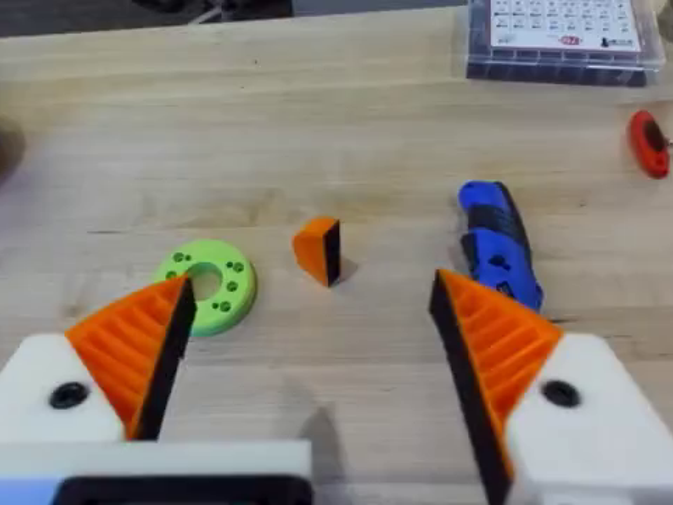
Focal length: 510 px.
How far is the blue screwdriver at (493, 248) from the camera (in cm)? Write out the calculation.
Real size ≈ 5.2 cm
Edges: (465, 256), (527, 239)
Apparent size = √((527 - 465)² + (256 - 239)²) = 64 px
Depth = focal length × real size / apparent size = 510 × 5.2 / 64 = 41.4 cm
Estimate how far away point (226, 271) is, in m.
0.453
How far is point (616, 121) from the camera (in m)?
0.525
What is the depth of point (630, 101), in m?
0.536
